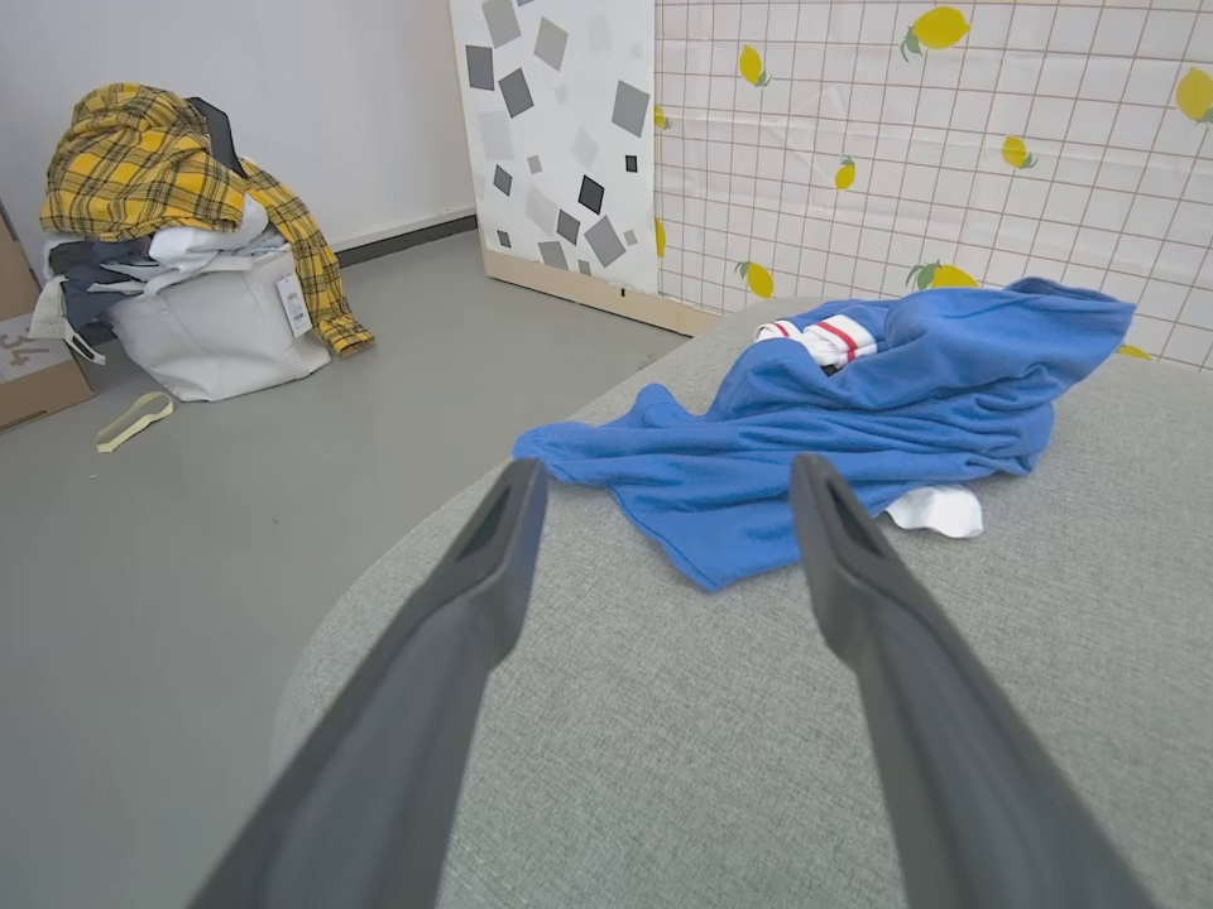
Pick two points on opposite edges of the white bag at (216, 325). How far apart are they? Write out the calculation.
True span ≈ 22.7 cm
Edge pixels: (200, 276), (238, 394)
Span in the image = sqrt((238 - 200)^2 + (394 - 276)^2) = 124 px
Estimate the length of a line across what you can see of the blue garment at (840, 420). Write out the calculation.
True span ≈ 25.9 cm
Edge pixels: (620, 505), (1132, 310)
Span in the image = sqrt((1132 - 620)^2 + (505 - 310)^2) = 548 px
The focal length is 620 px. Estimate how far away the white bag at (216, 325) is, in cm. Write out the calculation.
Distance = focal length * true span / span in the image = 620 * 22.7 / 124 = 113.5 cm
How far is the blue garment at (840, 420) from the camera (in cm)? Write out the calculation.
Distance = focal length * true span / span in the image = 620 * 25.9 / 548 = 29.3 cm
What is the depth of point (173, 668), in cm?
68.9
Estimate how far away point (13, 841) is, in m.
0.535
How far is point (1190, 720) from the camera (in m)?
0.200
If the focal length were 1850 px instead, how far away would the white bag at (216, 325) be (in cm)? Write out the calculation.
Distance = focal length * true span / span in the image = 1850 * 22.7 / 124 = 338.7 cm
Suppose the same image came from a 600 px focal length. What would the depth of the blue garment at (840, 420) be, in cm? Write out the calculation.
Distance = focal length * true span / span in the image = 600 * 25.9 / 548 = 28.4 cm
